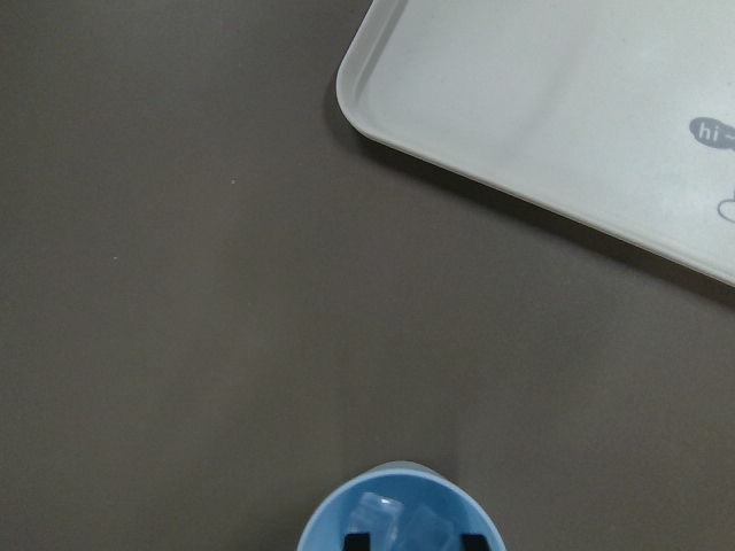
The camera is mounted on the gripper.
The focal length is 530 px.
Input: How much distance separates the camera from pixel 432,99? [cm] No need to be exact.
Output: 30
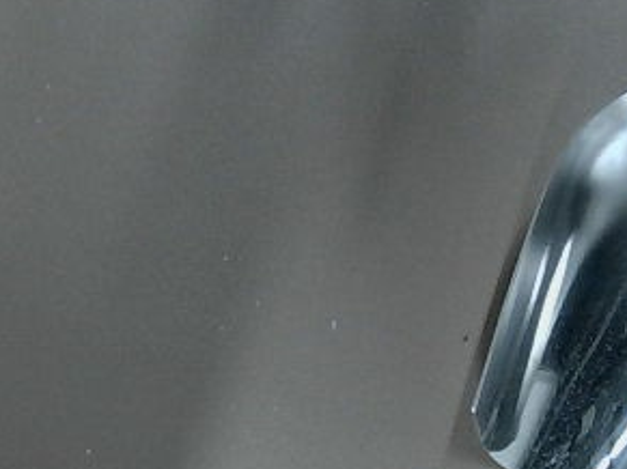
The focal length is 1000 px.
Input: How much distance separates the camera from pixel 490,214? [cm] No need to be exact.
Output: 35
